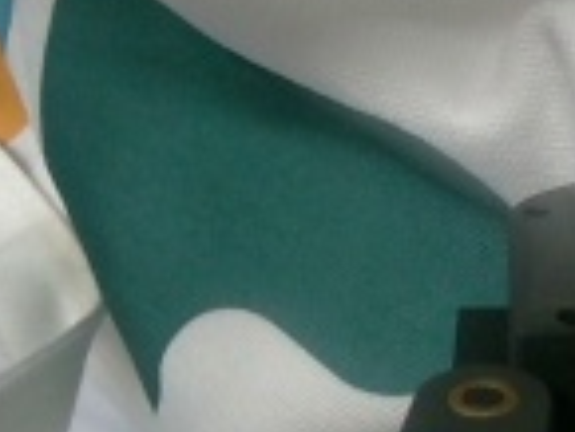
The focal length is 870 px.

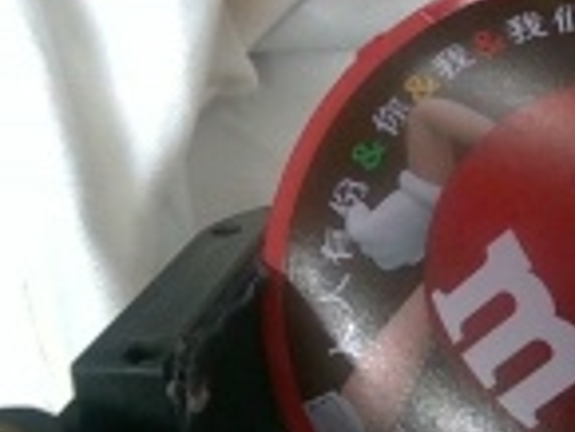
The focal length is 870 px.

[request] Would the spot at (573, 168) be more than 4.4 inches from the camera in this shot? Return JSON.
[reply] {"result": false}
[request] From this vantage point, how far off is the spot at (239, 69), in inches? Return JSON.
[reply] {"result_in": 8.4}
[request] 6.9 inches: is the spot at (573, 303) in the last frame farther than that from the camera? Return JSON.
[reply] {"result": false}
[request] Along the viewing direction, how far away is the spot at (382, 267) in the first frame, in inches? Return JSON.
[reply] {"result_in": 5.7}
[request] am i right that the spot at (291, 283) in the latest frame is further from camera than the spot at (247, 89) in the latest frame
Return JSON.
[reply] {"result": false}
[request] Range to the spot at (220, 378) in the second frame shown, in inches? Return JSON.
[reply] {"result_in": 3.1}
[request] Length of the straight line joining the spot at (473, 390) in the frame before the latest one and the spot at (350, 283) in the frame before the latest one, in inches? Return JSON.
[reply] {"result_in": 3.0}
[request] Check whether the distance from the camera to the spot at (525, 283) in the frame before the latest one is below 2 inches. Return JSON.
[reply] {"result": false}
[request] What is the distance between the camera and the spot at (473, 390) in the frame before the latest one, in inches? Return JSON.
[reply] {"result_in": 2.9}
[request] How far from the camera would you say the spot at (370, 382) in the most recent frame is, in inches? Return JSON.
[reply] {"result_in": 3.3}
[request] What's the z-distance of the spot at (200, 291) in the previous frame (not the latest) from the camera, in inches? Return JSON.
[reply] {"result_in": 6.7}
